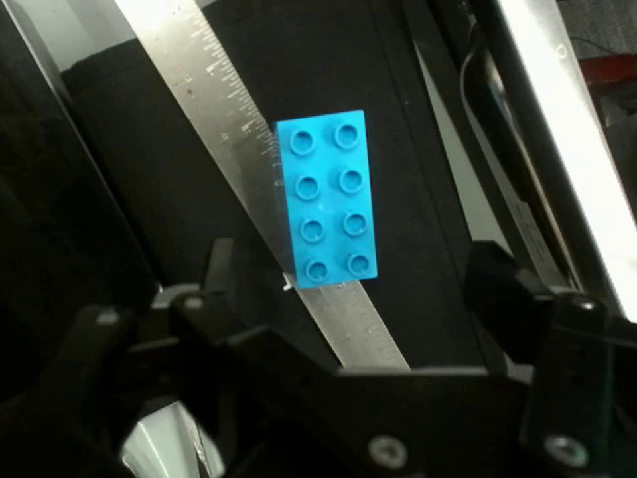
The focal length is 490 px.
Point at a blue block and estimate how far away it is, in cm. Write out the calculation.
Location: (320, 140)
Edges: (286, 205), (370, 194)
Apparent size = sqrt((370 - 286)^2 + (205 - 194)^2) = 85 px
Real size ≈ 3.1 cm
Depth = focal length * real size / apparent size = 490 * 3.1 / 85 = 17.9 cm
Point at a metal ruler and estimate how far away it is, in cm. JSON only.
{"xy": [170, 24], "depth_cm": 18.3}
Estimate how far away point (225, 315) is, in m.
0.113
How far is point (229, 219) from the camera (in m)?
0.206
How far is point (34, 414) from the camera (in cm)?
8.1
